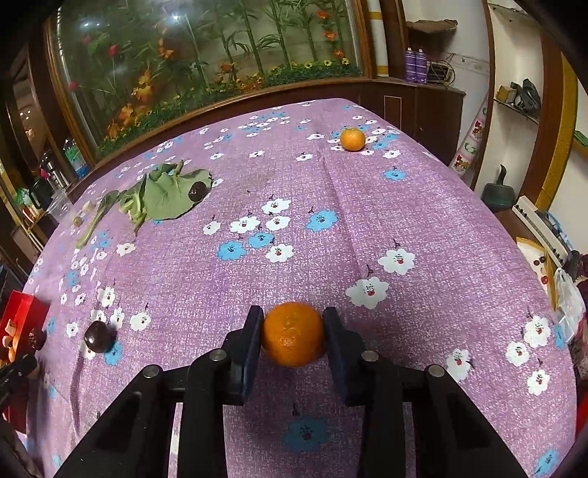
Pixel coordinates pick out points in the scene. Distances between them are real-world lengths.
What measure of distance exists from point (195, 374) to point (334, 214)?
0.529ft

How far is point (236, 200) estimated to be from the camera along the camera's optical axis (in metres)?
0.232

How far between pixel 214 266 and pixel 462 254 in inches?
7.68

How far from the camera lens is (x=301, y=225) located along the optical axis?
187 millimetres

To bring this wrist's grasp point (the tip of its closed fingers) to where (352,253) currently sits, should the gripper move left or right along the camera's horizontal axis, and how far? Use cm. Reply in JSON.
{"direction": "right", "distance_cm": 4.4}

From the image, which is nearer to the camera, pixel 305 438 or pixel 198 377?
pixel 198 377

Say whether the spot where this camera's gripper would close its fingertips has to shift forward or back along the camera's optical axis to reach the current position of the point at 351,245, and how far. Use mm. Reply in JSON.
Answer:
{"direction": "forward", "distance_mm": 34}

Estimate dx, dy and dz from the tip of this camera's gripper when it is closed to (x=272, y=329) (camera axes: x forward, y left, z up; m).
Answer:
(-0.028, 0.010, 0.001)

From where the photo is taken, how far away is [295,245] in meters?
0.173

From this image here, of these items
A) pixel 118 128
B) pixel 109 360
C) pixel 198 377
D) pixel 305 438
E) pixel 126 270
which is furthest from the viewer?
pixel 118 128

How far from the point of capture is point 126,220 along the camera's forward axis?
26.8cm

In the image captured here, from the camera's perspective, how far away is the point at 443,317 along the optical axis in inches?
4.41

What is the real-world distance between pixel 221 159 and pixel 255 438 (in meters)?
0.357

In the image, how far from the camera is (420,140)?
1.025 meters

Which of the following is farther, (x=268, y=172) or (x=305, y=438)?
(x=268, y=172)

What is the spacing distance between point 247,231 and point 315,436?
16.3 cm

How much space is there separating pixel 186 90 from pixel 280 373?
138.6 centimetres

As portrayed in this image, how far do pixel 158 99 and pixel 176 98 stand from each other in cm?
11.2

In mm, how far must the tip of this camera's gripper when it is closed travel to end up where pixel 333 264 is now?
48

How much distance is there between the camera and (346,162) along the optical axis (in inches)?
9.63

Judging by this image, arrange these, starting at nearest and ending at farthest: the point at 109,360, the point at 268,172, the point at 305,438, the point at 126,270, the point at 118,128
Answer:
1. the point at 305,438
2. the point at 109,360
3. the point at 126,270
4. the point at 268,172
5. the point at 118,128

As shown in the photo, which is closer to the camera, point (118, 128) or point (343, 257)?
point (343, 257)

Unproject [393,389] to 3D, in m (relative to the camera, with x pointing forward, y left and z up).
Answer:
(0.054, -0.031, -0.041)

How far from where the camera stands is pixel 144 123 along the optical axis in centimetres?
95.2

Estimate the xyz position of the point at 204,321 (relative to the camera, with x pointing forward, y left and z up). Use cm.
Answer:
(14.2, 5.9, -4.7)

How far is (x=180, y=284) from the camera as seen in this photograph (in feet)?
0.554

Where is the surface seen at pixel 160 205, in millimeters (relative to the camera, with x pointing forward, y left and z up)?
(257, 171, 64)
